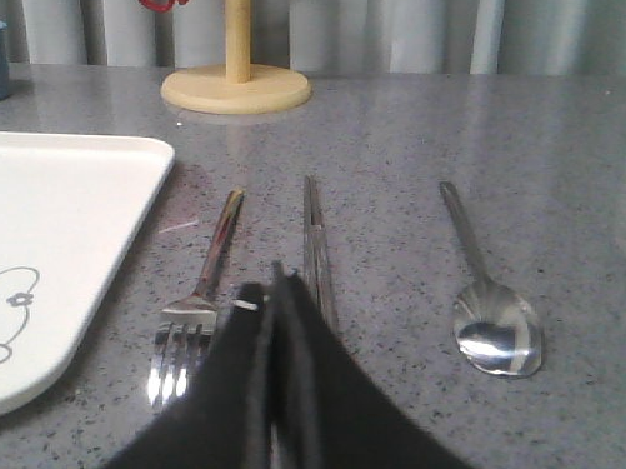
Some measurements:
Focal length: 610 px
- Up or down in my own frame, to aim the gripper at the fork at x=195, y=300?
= down
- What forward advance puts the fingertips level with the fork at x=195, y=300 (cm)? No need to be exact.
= 14
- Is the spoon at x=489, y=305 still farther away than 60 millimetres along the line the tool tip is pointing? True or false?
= True
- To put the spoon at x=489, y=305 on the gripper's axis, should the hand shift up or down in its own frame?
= down
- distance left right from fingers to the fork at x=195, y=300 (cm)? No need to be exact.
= left by 3
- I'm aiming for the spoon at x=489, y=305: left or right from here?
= right
